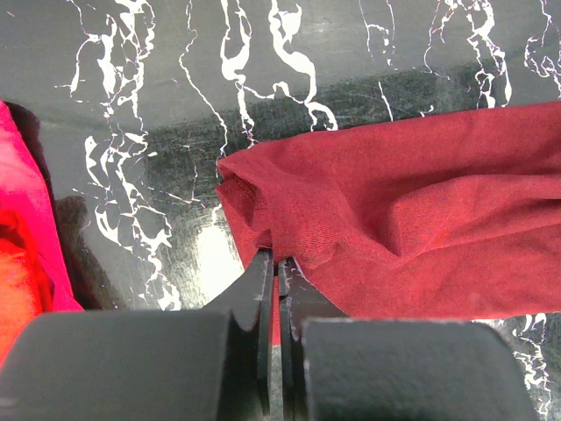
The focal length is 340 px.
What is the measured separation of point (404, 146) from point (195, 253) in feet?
0.566

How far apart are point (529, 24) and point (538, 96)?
52 millimetres

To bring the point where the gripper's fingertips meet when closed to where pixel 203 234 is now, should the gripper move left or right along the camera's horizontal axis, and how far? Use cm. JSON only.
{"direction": "left", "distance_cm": 5.7}

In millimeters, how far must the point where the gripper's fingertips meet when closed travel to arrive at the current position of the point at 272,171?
82

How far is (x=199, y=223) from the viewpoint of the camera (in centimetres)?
25.8

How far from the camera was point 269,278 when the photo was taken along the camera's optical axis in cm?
10.9

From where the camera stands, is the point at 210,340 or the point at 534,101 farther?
the point at 534,101

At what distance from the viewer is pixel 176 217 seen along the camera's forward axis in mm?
256

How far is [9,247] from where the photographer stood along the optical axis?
0.210 m

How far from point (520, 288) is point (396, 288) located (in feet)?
0.332

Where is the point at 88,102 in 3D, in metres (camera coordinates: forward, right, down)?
(0.239, -0.137, -0.079)

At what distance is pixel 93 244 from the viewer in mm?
256

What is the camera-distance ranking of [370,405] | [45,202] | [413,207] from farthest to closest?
[45,202], [413,207], [370,405]

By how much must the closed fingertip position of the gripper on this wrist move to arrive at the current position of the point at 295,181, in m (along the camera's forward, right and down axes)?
(0.056, 0.010, -0.039)

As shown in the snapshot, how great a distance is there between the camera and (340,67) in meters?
0.244

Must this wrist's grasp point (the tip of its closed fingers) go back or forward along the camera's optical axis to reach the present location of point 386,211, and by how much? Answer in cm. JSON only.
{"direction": "forward", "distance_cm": 8.3}

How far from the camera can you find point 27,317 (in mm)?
215

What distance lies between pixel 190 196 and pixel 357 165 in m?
0.123

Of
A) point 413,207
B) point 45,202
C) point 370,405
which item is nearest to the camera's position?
point 370,405

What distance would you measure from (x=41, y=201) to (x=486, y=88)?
0.332 metres

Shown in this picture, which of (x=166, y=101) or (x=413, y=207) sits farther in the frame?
(x=166, y=101)

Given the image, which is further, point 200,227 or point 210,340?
point 200,227

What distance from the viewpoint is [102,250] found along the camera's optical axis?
257 mm

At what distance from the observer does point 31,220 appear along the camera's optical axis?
8.96 inches

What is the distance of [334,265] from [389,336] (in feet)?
0.726

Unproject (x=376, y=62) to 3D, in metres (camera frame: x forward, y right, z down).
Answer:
(0.244, 0.068, -0.109)

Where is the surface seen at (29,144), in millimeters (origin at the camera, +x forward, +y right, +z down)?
(242, -181, -50)
